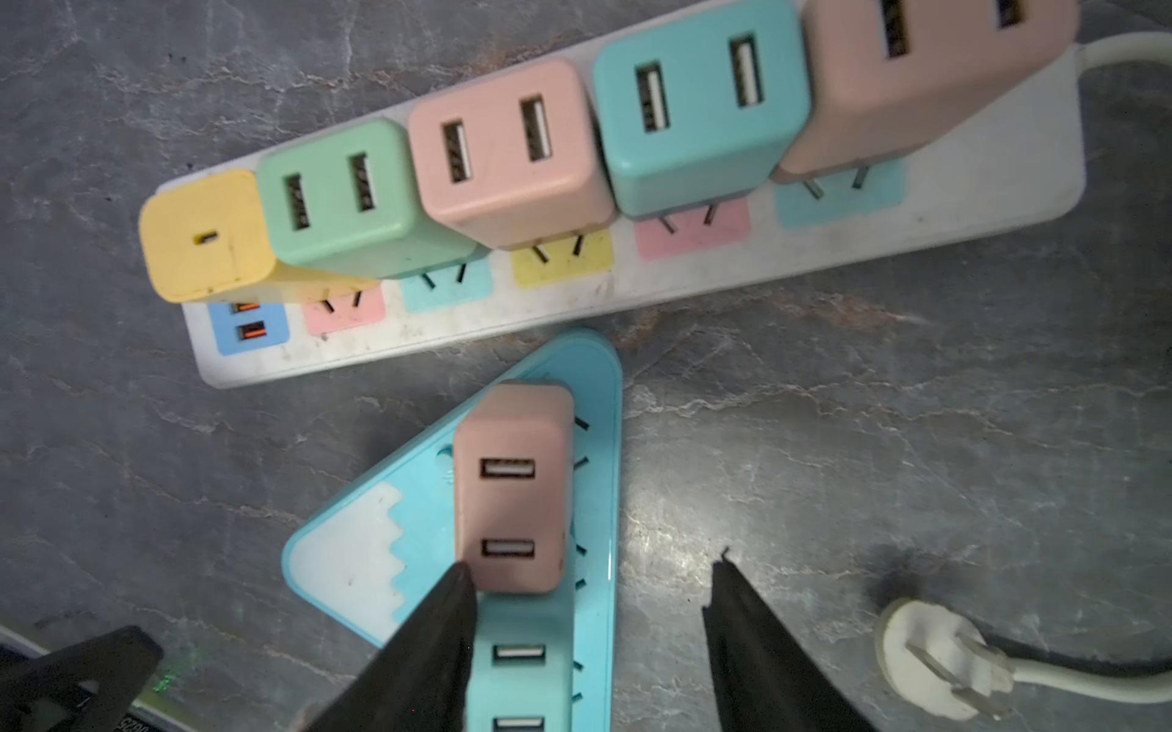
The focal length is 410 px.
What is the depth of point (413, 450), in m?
0.13
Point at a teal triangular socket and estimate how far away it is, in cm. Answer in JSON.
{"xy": [589, 443], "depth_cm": 13.4}
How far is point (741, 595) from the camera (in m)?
0.09
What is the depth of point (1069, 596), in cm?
14.9
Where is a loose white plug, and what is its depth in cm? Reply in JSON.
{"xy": [933, 659], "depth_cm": 13.3}
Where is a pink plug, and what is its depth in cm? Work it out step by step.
Position in the image: (514, 488)
Edges: (454, 485), (571, 489)
Size in pixels = √((571 − 454)² + (489 − 485)²) = 117 px
Physical size ≈ 2.8 cm
Depth = focal length × physical size / size in pixels = 410 × 2.8 / 117 = 9.8 cm
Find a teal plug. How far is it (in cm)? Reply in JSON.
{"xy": [520, 665], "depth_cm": 9.9}
